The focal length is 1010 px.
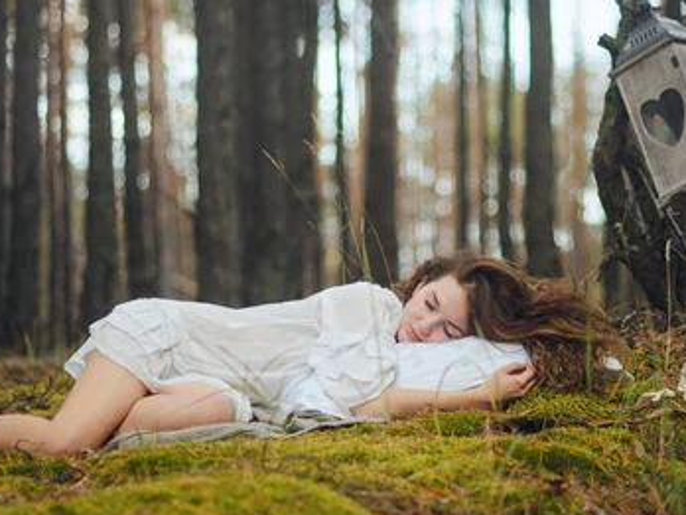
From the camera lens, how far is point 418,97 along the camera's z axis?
107ft

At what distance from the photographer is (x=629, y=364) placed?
13.3ft

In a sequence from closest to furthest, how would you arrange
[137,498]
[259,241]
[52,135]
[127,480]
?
[137,498] → [127,480] → [259,241] → [52,135]

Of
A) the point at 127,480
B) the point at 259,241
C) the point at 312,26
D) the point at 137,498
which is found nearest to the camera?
the point at 137,498

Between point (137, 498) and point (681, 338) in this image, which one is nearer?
point (137, 498)

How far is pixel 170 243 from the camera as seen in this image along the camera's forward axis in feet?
79.2

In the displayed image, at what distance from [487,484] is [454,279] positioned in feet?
4.78

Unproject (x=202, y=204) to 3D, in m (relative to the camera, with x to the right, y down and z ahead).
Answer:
(-1.09, -0.41, 7.82)

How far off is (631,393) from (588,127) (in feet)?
95.7

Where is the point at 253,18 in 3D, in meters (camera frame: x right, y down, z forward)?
(-0.82, -2.19, 9.24)

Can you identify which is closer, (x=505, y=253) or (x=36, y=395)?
(x=36, y=395)

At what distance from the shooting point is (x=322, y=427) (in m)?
3.41

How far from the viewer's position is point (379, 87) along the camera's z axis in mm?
9875

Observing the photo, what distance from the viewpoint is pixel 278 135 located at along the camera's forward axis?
28.2 ft

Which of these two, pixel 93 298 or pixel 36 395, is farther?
pixel 93 298

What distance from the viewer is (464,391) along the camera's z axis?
3562 millimetres

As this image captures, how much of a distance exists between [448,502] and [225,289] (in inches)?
214

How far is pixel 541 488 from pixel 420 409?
1.00m

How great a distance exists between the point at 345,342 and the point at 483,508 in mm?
1298

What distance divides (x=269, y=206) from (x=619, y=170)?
178 inches

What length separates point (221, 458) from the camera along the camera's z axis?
9.09ft

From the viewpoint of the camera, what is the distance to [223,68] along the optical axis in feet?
25.7

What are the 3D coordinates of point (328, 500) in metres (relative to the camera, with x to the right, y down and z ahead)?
(-0.03, 0.54, 2.25)
